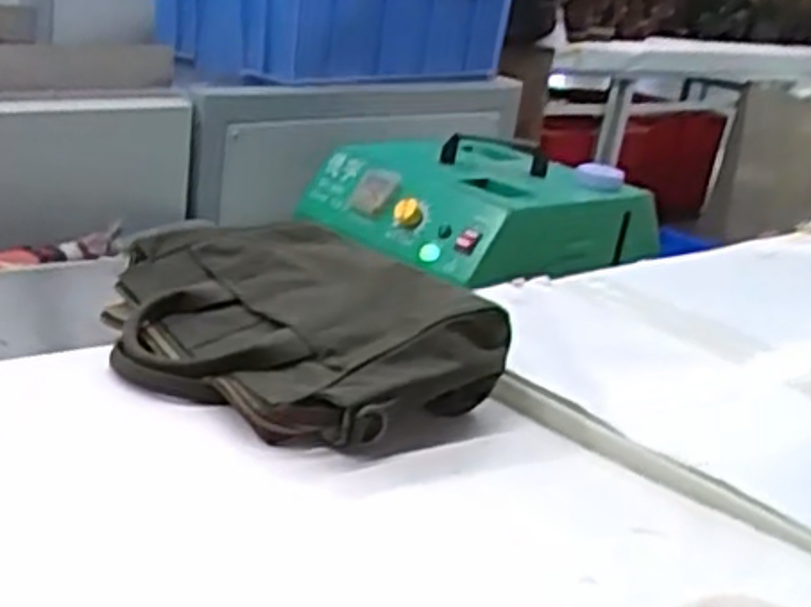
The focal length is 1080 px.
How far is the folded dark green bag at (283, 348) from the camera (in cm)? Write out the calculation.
Opposite edges: (130, 246), (485, 398)
True span: about 28.6 cm
Apparent span = sqrt((485 - 130)^2 + (398 - 246)^2) = 386 px
Distance = focal length * true span / apparent span = 1080 * 28.6 / 386 = 80.0 cm
